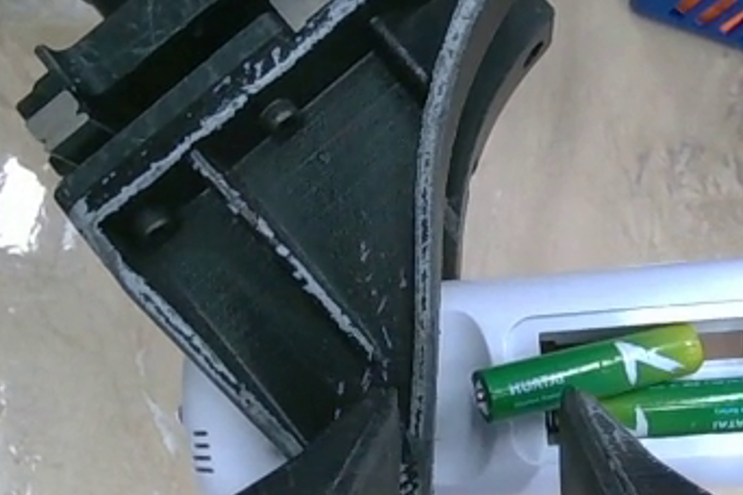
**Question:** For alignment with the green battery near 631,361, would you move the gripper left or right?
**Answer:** In this image, the green battery near 631,361 sits on the gripper's right.

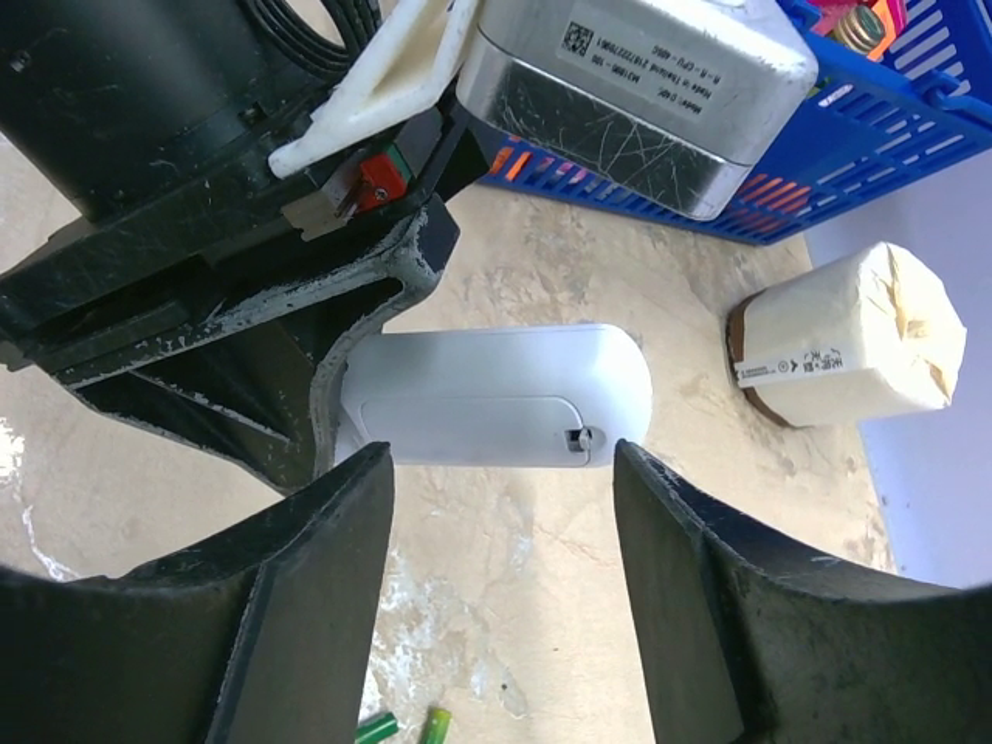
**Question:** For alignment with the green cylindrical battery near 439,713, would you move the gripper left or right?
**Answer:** In this image, the green cylindrical battery near 439,713 sits on the gripper's left.

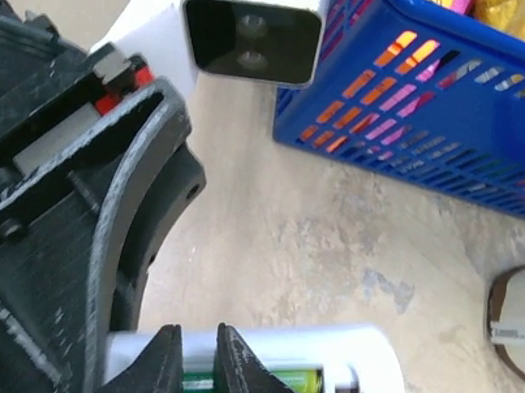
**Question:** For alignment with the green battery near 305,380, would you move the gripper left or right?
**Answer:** In this image, the green battery near 305,380 sits on the gripper's right.

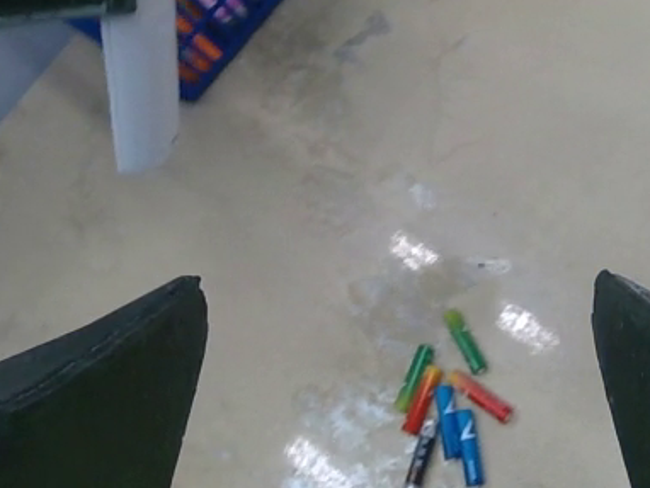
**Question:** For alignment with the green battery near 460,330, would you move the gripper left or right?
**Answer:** In this image, the green battery near 460,330 sits on the gripper's right.

